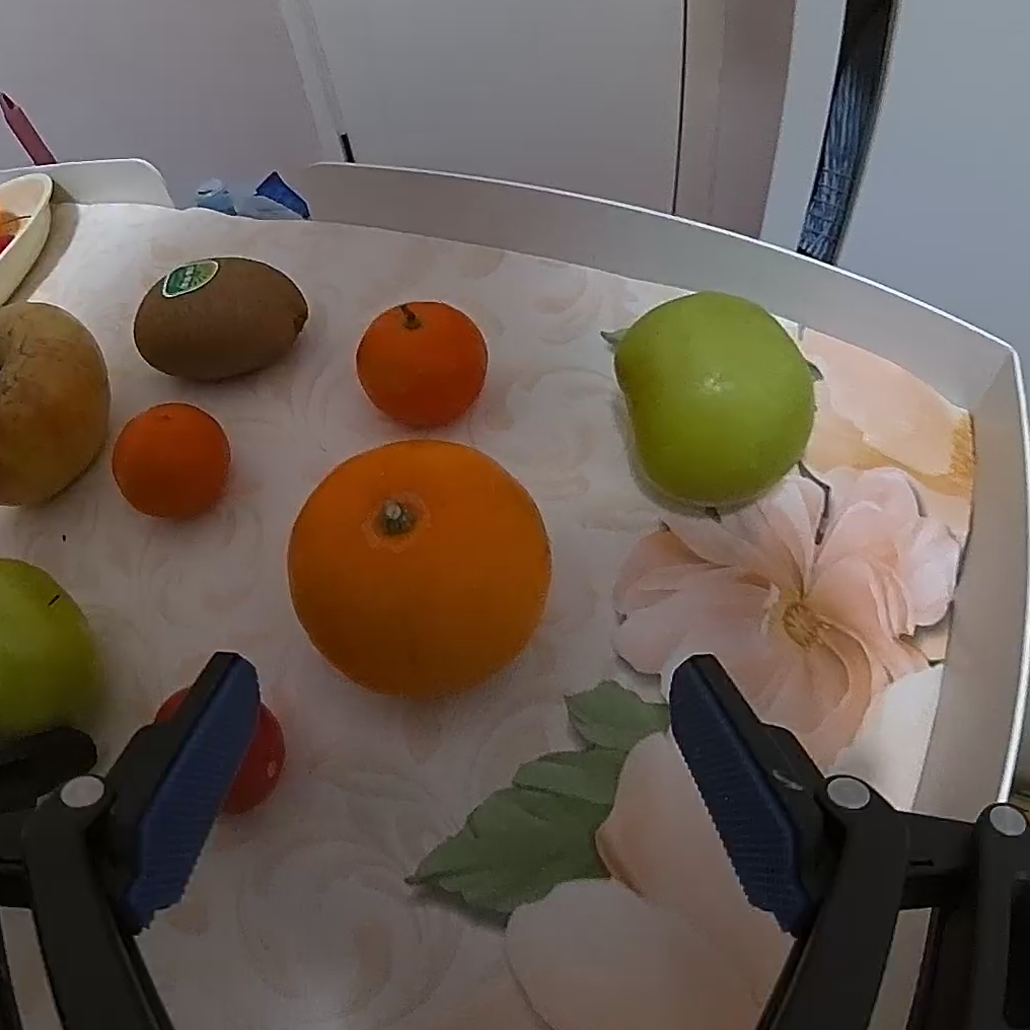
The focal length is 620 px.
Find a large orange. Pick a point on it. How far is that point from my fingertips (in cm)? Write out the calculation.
Where the fingertips would meet: pixel (464, 673), depth ≈ 12.9 cm
Large orange: pixel (420, 566), depth ≈ 11.6 cm
Ahead = object depth - fingertip depth = 11.6 - 12.9 = -1.3 cm
Right of the fingertips ≈ -0.8 cm
Down from the fingertips ≈ -2.4 cm
Distance = √(ahead² + right² + down²) = √((-1.3)² + (-0.8)² + (-2.4)²) = 2.8 cm
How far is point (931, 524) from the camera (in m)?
0.14
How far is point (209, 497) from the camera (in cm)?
17.3
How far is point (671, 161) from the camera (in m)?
0.94
